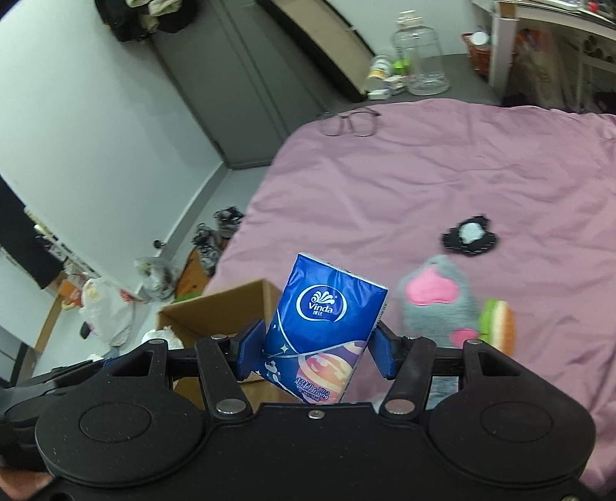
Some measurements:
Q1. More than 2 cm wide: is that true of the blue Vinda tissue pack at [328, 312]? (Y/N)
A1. Y

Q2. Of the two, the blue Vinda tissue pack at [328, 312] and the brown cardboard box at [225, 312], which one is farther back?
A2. the brown cardboard box

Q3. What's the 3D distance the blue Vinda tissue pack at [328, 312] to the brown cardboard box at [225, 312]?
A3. 222 mm

